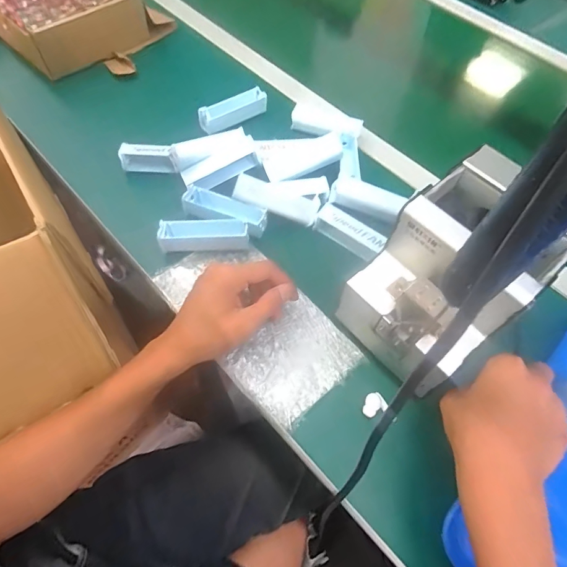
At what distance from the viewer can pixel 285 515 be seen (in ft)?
1.57

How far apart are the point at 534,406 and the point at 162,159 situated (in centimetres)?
48.2

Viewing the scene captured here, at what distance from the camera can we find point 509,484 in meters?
0.26

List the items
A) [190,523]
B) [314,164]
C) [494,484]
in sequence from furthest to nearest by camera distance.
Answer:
1. [314,164]
2. [190,523]
3. [494,484]

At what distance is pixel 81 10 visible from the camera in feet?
1.97

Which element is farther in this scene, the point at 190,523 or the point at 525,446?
the point at 190,523

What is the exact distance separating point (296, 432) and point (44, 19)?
0.67 meters

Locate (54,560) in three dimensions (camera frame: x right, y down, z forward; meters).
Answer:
(-0.237, 0.287, 0.417)

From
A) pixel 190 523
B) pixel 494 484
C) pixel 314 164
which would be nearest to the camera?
pixel 494 484

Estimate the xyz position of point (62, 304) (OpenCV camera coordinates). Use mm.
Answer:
(-214, 21, 390)

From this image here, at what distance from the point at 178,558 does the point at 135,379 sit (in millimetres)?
223

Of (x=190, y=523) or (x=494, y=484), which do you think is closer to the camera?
(x=494, y=484)

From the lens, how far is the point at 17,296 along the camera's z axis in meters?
0.37

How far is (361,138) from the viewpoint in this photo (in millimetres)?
583

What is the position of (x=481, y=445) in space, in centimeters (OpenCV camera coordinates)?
(14.1, 11.5, 28.6)

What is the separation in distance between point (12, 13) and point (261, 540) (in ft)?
2.62

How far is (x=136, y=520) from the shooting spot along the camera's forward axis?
458 millimetres

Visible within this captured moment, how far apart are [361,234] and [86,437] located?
0.36 metres

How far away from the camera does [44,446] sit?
1.215 ft

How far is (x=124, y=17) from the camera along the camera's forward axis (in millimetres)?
645

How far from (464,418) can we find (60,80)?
2.499 ft

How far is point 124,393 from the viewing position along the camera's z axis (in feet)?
1.25

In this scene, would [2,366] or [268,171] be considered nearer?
[2,366]
